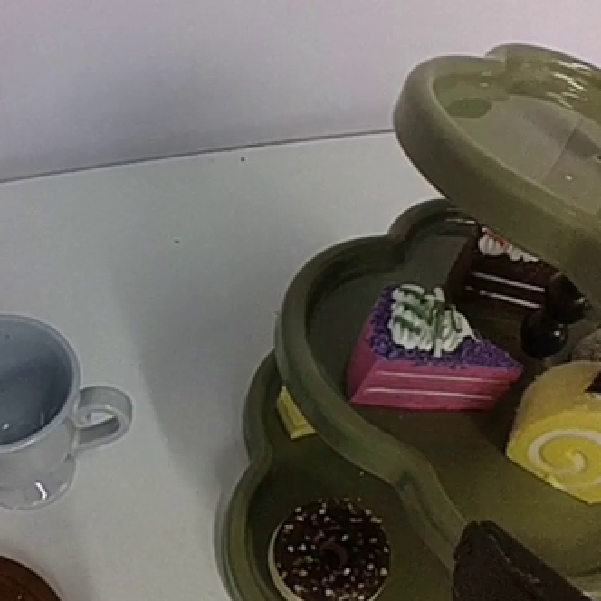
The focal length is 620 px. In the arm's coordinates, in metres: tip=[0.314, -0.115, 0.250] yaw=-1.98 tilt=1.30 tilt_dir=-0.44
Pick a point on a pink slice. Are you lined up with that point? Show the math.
Pink slice: pixel (431, 350)
Going straight down, the gripper lands: below the picture
Offset right in the picture: about 0.095 m
Offset up in the picture: about 0.113 m
Picture right, in the arm's axes = (cos(yaw), sin(yaw)) = (cos(-1.98), sin(-1.98)) = (-0.398, -0.917)
Picture up, in the arm's axes = (-sin(yaw), cos(yaw)) = (0.917, -0.398)
Move = offset right * picture right + offset up * picture up = 0.095 * (-0.398, -0.917) + 0.113 * (0.917, -0.398) = (0.066, -0.132) m
Target = tip + move = (0.314, -0.115) + (0.066, -0.132) = (0.380, -0.247) m
Length of the move = sqrt(0.066^2 + (-0.132)^2) = 0.148 m
Lined up (within 0.02 m)? 0.148 >= 0.02, so no
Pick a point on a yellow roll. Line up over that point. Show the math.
Yellow roll: pixel (578, 442)
Going straight down, the gripper lands: below the picture
Offset right in the picture: about 0.155 m
Offset up in the picture: about 0.070 m
Picture right, in the arm's axes = (cos(yaw), sin(yaw)) = (cos(-1.98), sin(-1.98)) = (-0.398, -0.917)
Picture up, in the arm's axes = (-sin(yaw), cos(yaw)) = (0.917, -0.398)
Move = offset right * picture right + offset up * picture up = 0.155 * (-0.398, -0.917) + 0.070 * (0.917, -0.398) = (0.003, -0.170) m
Target = tip + move = (0.314, -0.115) + (0.003, -0.170) = (0.317, -0.285) m
Length of the move = sqrt(0.003^2 + (-0.170)^2) = 0.170 m
Lined up before the move (within 0.02 m)? 0.170 >= 0.02, so no
